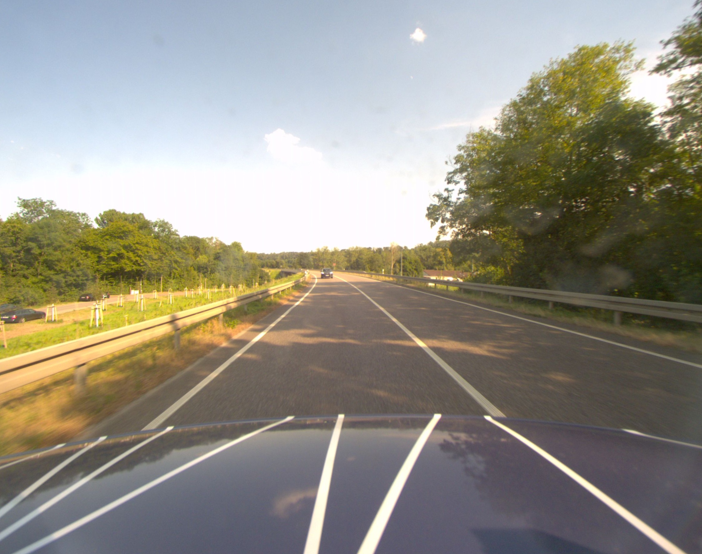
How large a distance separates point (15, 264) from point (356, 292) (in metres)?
57.5

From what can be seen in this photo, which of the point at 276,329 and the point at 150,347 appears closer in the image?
the point at 150,347

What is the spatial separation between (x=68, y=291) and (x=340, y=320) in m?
63.3

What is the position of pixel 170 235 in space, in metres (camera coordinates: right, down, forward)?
(-50.31, -11.36, 75.24)

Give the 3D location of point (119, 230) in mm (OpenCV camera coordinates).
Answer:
(-52154, -10126, 60284)

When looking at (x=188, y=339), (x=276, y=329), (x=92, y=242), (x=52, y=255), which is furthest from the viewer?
(x=92, y=242)

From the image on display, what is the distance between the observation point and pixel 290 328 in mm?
7984

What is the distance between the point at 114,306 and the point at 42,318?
11240 mm

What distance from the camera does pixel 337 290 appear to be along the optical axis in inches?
827

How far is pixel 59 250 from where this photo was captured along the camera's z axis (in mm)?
48499

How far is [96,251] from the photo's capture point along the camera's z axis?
6073 cm

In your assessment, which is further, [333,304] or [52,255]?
[52,255]

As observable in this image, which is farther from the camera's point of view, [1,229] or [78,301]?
[78,301]

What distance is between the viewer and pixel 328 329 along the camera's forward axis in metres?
7.73

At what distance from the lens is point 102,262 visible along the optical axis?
59.1 m

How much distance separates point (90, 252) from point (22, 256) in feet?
53.7

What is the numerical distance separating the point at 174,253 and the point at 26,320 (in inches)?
1819

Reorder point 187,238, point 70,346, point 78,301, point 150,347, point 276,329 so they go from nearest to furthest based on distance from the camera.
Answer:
point 150,347 < point 276,329 < point 70,346 < point 78,301 < point 187,238

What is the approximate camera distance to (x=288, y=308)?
39.8 ft

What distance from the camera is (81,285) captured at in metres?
50.5

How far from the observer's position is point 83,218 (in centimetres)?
6389

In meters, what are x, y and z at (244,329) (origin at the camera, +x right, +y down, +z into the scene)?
(-3.04, 1.45, 7.72)

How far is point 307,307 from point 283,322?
3.61 meters
